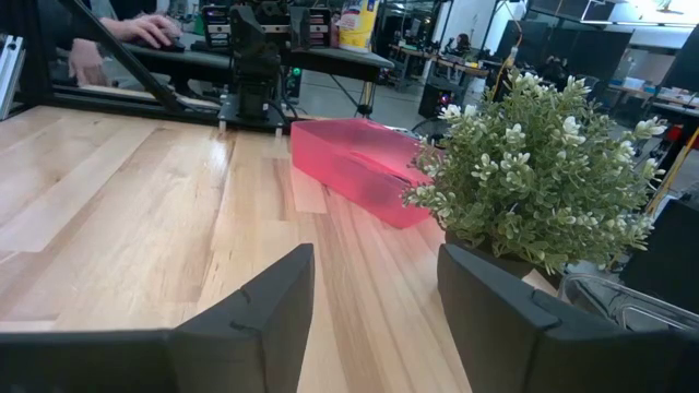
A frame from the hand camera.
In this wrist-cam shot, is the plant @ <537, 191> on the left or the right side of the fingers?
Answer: Right.
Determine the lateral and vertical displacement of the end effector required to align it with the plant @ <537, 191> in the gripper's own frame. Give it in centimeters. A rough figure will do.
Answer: Right by 12cm and down by 2cm.
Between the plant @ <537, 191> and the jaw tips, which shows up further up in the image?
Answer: The plant @ <537, 191>.
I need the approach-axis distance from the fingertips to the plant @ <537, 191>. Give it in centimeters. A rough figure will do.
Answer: 12cm.
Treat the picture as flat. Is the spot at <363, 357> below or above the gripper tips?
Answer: Below.
